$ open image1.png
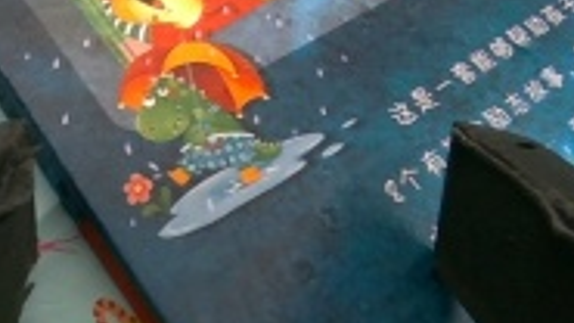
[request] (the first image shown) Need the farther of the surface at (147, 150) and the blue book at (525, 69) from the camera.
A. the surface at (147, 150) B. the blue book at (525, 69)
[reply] B.
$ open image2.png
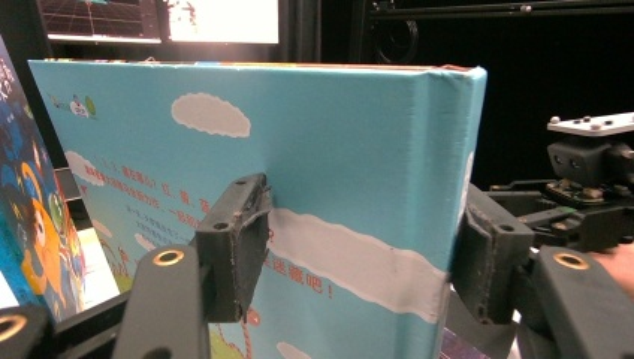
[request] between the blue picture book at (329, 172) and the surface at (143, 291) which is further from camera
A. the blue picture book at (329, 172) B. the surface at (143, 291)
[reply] A.
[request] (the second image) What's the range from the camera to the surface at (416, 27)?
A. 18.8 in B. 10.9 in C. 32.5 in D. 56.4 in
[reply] D.
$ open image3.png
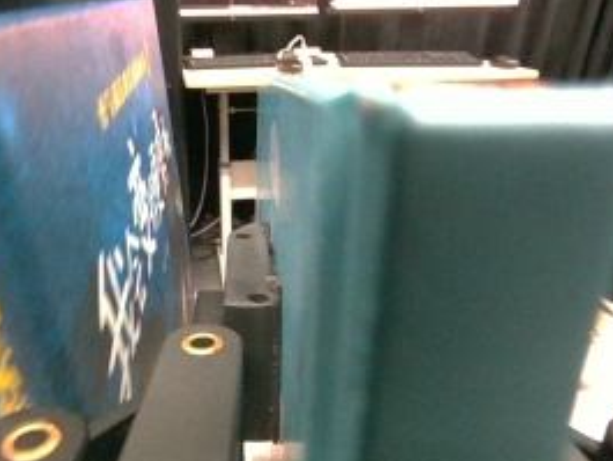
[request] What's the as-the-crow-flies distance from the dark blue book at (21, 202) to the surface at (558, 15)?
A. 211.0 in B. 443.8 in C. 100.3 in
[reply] C.
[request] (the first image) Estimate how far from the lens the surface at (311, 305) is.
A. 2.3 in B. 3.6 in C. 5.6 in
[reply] B.
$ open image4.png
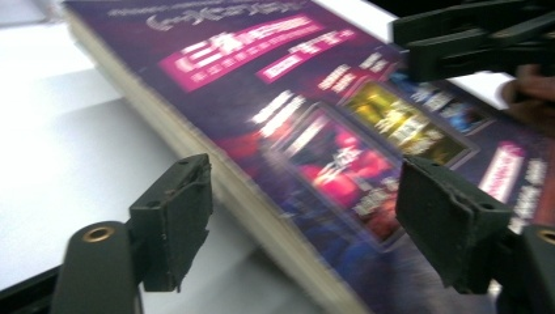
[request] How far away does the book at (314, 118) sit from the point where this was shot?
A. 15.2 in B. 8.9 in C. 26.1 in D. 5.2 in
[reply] D.
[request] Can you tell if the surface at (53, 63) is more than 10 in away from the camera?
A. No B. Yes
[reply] A.
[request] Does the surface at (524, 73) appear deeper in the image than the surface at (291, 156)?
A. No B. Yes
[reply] B.
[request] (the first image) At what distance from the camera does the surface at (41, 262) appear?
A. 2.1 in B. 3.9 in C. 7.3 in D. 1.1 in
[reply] B.
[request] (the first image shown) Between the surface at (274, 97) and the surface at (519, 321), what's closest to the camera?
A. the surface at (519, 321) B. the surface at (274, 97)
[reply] A.
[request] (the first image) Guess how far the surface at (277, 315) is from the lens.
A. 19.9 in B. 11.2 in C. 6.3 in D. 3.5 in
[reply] D.
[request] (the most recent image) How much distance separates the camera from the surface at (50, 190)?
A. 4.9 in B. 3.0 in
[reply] A.
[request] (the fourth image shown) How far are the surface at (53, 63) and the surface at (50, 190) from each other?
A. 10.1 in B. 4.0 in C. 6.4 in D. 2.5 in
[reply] B.
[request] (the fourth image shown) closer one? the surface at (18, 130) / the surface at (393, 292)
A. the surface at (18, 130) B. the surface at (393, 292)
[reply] B.
